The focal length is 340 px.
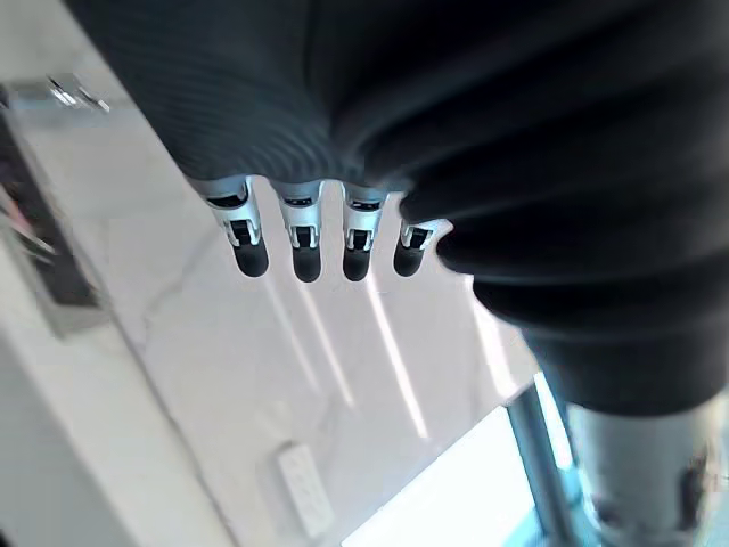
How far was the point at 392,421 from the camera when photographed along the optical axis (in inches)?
29.85

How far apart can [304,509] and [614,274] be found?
0.77m

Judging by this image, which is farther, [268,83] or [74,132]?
[74,132]

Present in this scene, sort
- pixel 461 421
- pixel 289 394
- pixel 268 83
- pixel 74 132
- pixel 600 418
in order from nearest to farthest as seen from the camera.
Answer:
1. pixel 268 83
2. pixel 600 418
3. pixel 74 132
4. pixel 289 394
5. pixel 461 421

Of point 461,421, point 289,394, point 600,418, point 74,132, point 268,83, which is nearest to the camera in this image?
point 268,83

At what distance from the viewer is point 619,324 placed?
75 millimetres

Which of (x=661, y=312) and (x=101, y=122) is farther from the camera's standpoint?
(x=101, y=122)

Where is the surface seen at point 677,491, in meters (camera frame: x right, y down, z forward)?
(0.101, 0.068, 0.111)

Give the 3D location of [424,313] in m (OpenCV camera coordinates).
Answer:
(0.120, 0.068, 0.783)

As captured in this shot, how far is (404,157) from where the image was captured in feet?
0.22

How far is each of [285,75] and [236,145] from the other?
23mm

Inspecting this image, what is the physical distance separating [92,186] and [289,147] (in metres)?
0.60

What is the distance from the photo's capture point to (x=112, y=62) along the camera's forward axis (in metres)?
0.06

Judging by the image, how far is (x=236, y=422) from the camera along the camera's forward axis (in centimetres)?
60.8

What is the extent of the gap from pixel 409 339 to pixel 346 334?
6.05 inches

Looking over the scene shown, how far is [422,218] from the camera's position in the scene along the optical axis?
3.11 inches

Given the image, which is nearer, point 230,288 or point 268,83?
point 268,83

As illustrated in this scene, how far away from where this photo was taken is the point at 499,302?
83 mm

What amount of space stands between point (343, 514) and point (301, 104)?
0.82 m

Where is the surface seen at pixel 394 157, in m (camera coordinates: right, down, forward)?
(0.005, -0.025, 0.068)

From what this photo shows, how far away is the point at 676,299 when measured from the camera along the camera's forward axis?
0.223 ft

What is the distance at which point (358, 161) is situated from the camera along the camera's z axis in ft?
0.25

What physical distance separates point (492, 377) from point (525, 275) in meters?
0.90
